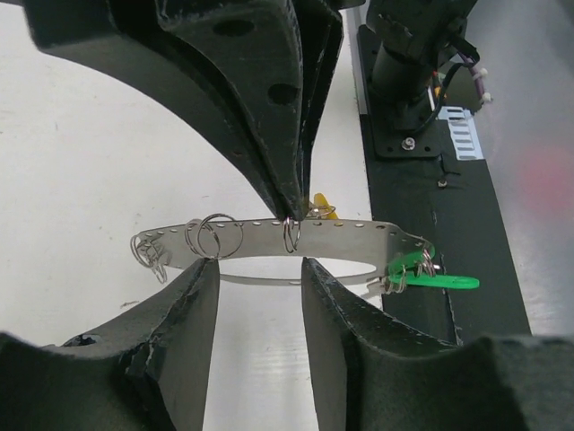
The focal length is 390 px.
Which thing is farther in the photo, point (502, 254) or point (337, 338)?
point (502, 254)

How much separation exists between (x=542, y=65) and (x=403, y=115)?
198 mm

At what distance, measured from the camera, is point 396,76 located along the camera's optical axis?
1.342 ft

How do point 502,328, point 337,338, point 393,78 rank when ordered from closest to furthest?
point 337,338 → point 502,328 → point 393,78

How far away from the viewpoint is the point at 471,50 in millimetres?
348

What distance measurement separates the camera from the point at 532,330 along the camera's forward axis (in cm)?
35.5

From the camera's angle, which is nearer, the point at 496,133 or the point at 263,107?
the point at 263,107

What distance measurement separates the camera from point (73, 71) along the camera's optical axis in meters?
0.456

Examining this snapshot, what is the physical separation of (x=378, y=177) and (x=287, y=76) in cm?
33.4

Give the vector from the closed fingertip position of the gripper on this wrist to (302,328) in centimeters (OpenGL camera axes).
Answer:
(2.5, -8.2, -20.4)

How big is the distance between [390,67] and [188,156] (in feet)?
0.756

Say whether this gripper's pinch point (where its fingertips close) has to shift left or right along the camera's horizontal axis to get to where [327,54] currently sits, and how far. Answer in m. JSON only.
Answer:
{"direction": "right", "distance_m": 0.024}

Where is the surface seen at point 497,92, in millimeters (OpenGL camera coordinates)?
(244, 144, -466)

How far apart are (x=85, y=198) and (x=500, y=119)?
0.463 metres

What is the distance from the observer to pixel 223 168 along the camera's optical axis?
1.364 ft

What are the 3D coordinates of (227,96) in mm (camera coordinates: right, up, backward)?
(-16, 32, -106)

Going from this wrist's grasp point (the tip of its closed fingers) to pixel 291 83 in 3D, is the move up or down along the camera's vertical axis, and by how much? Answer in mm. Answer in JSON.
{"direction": "up", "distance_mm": 52}

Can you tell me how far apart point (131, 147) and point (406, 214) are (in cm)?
30.3

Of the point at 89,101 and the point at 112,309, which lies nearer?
the point at 112,309

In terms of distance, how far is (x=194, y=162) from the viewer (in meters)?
0.417

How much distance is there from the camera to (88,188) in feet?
1.321

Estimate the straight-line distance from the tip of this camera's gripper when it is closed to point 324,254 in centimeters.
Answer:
4.7

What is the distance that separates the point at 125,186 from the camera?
0.406 meters

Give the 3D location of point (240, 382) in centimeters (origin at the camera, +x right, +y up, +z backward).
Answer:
(-4.0, -14.4, -33.2)

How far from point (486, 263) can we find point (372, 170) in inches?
5.58

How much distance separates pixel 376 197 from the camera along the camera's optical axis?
40.7cm

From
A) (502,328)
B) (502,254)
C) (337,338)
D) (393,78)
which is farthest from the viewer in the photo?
(393,78)
